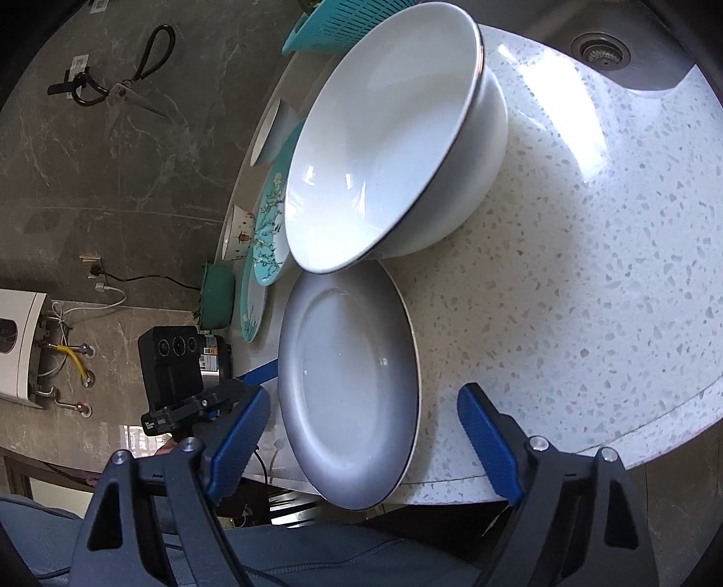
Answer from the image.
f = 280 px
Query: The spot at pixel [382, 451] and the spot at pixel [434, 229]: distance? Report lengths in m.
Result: That's roughly 0.127 meters.
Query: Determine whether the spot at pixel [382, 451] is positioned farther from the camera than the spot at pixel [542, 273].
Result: yes
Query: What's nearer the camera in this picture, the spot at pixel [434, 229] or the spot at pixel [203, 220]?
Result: The spot at pixel [434, 229] is nearer the lens.
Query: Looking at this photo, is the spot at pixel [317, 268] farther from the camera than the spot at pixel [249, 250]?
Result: no
